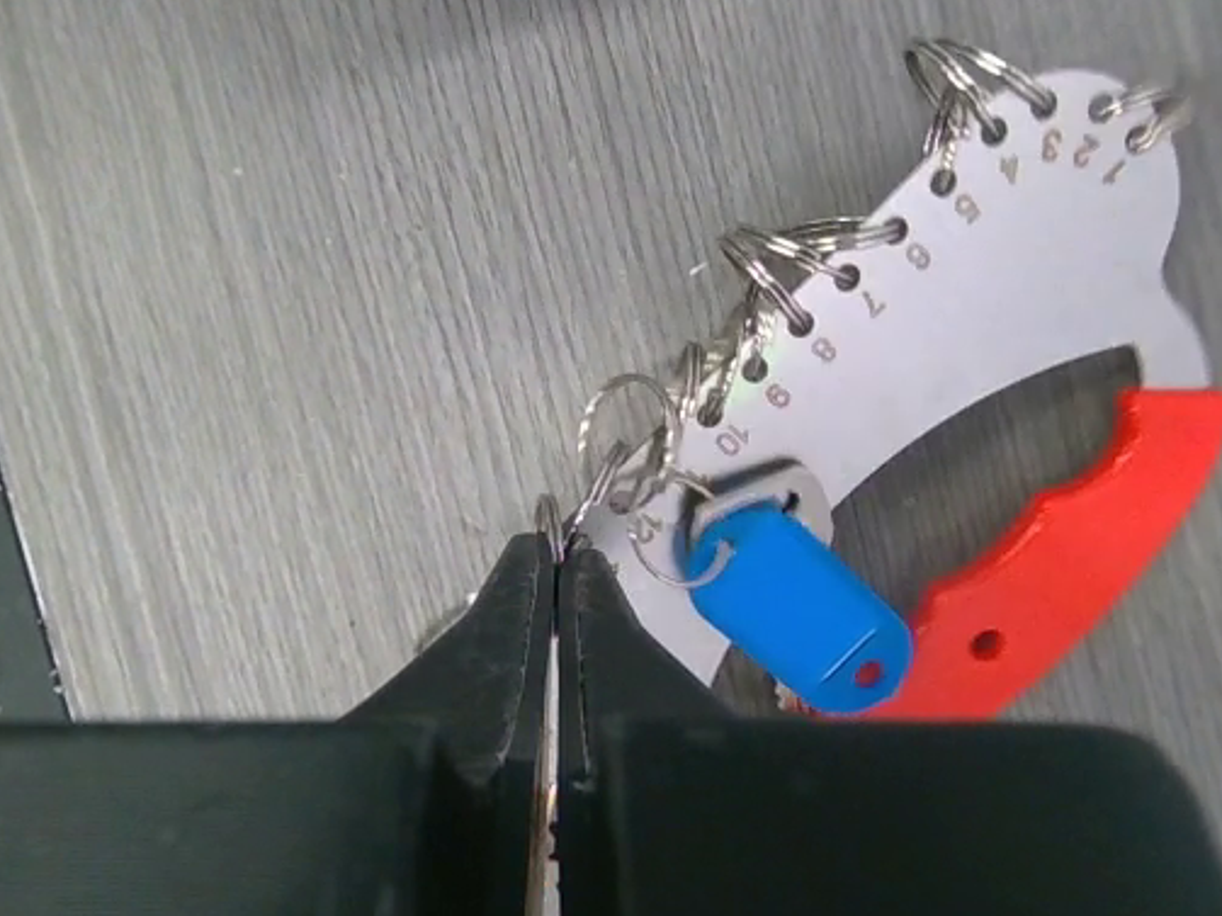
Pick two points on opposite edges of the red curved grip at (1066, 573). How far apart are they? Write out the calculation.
Actual size ≈ 2.3 cm
Edges: (1016, 523), (1104, 610)
Size in pixels = √((1104 - 1016)² + (610 - 523)²) = 124 px
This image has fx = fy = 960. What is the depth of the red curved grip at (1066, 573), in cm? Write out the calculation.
Depth = focal length · actual size / size in pixels = 960 · 2.3 / 124 = 17.8 cm
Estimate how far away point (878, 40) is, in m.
0.173
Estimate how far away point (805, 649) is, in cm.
15.5
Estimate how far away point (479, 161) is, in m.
0.193
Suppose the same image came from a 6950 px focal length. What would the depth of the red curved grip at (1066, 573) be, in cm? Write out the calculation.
Depth = focal length · actual size / size in pixels = 6950 · 2.3 / 124 = 128.9 cm
